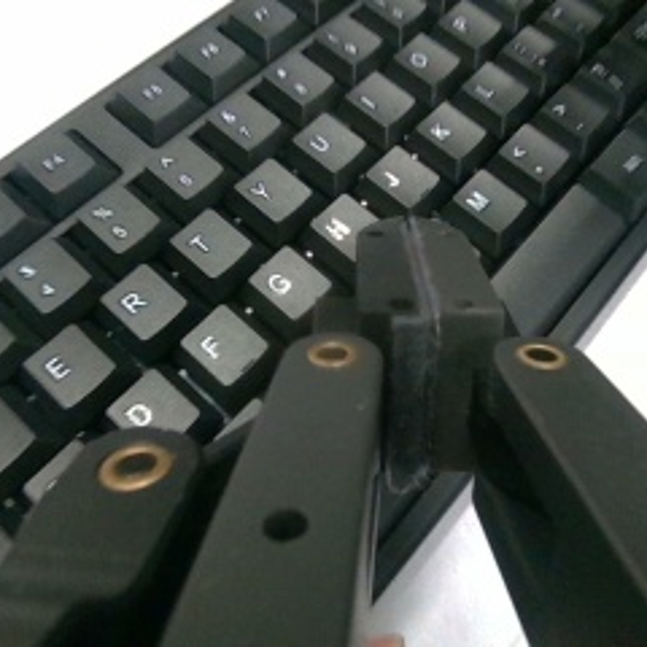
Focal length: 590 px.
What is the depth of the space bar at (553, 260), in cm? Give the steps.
True span: about 1.6 cm
Edges: (528, 241), (583, 284)
Span in the image = sqrt((583 - 528)^2 + (284 - 241)^2) = 70 px
Distance from the camera = focal length * true span / span in the image = 590 * 1.6 / 70 = 13.5 cm
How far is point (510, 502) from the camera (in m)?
0.077
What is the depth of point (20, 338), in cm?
11.6
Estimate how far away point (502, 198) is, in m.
0.137
